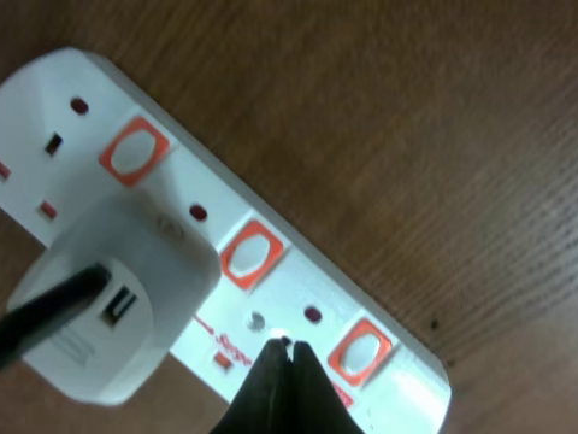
(1) in the picture how much farther away the spot at 313,275 is than the spot at 82,359
Solution: Taking the spot at 82,359 as the reference, the spot at 313,275 is farther away by 2.4cm.
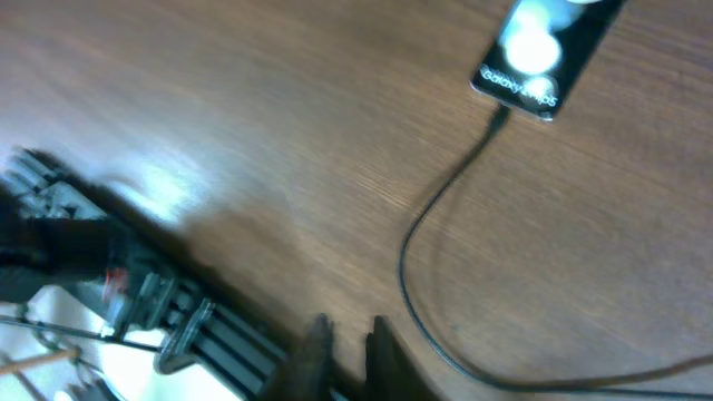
(2) in the picture how much farther away the spot at 160,246 is than the spot at 526,82
Solution: Taking the spot at 526,82 as the reference, the spot at 160,246 is farther away by 9.3cm.
